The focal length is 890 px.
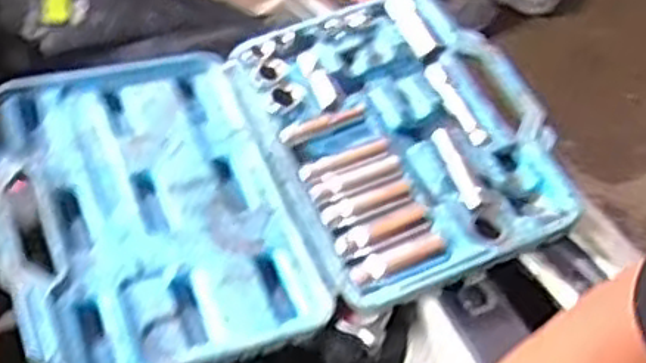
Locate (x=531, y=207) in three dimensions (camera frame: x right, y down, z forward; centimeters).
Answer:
(14.9, 1.8, 64.7)

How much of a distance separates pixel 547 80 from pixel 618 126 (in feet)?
0.554

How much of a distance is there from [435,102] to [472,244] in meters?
0.120

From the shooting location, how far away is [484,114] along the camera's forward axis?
2.158ft

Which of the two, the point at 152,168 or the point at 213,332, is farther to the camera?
the point at 152,168

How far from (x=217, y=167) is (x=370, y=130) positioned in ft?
0.387

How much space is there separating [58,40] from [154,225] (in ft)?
0.804

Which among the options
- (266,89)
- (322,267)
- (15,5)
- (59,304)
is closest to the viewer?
(59,304)

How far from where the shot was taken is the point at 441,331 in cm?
60.7

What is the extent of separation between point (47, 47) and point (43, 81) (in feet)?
0.454

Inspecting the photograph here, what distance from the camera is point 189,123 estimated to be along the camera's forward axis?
0.652 m

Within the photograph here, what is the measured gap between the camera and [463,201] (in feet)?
2.025

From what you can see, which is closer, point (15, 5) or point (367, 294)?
point (367, 294)

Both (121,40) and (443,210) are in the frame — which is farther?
(121,40)

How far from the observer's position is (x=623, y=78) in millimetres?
1894

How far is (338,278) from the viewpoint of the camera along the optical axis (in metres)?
0.590

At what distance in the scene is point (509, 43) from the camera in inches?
75.55

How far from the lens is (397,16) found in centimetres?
71.1

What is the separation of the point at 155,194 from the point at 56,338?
0.128 metres

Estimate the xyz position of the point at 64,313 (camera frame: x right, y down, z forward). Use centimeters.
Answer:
(-15.7, 8.0, 53.8)

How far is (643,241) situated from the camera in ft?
5.325

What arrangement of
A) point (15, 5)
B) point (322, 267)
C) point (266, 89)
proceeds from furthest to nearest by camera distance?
point (15, 5)
point (266, 89)
point (322, 267)

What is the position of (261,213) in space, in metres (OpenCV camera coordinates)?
(-0.043, 0.022, 0.615)
